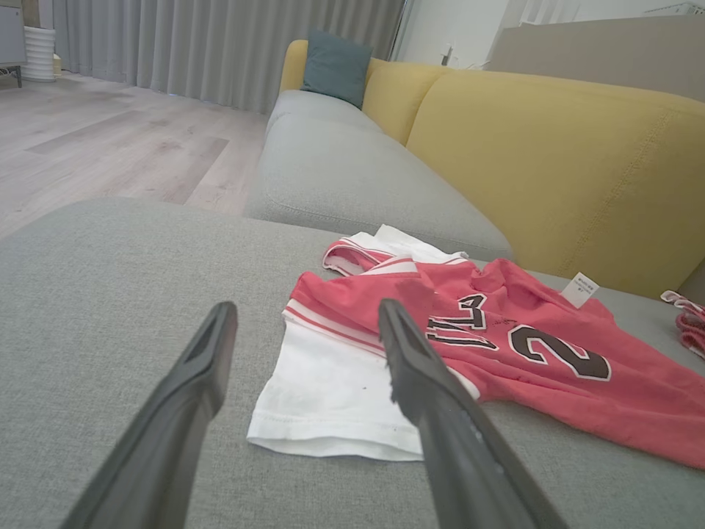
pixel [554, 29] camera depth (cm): 138.8
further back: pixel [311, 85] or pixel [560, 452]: pixel [311, 85]
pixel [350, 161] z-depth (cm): 91.3
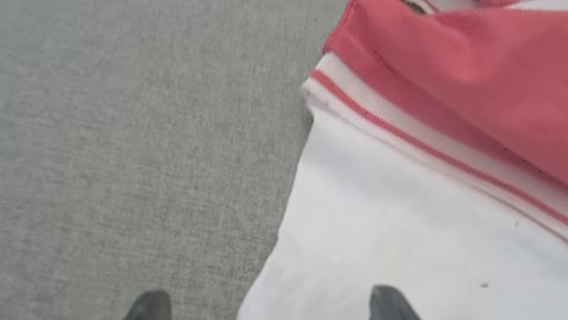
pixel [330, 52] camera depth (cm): 18.5
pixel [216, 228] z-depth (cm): 14.4
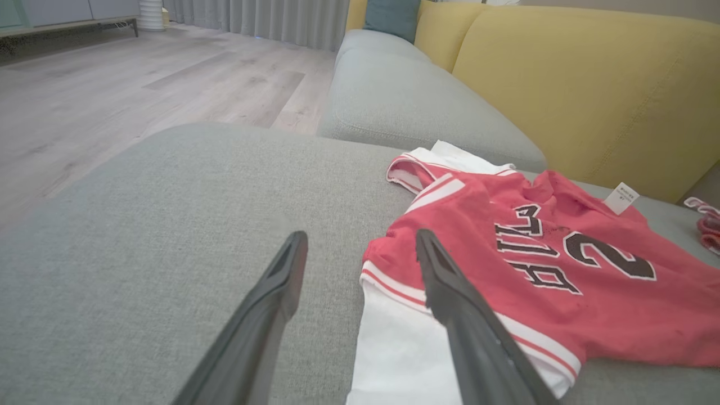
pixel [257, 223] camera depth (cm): 23.7
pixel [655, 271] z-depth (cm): 23.8
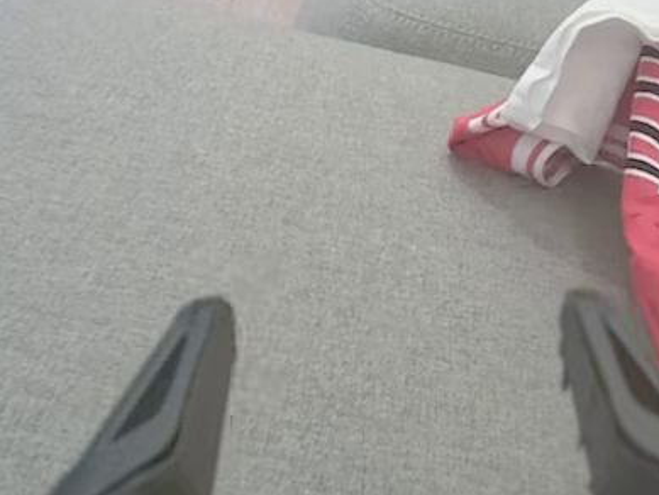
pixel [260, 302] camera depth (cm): 27.0
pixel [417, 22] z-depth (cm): 63.6
